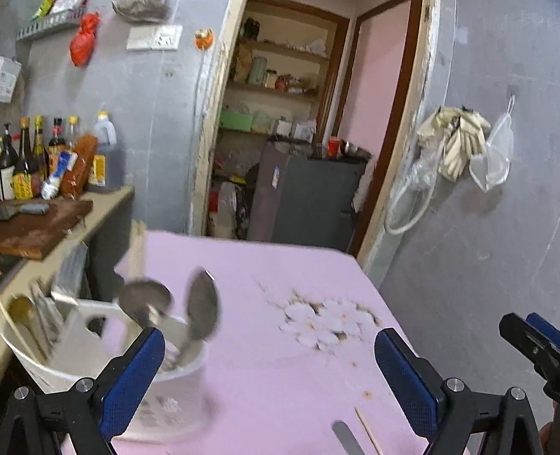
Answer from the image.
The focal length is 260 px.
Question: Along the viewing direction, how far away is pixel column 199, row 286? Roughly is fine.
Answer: 16 cm.

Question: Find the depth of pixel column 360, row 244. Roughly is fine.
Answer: 113 cm.

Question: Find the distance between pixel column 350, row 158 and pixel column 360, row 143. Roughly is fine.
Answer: 26 cm.

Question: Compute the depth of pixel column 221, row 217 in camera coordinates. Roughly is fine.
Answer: 181 cm.

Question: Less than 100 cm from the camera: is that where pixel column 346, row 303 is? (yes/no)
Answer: Yes.

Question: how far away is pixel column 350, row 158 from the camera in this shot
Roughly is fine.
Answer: 138 cm.

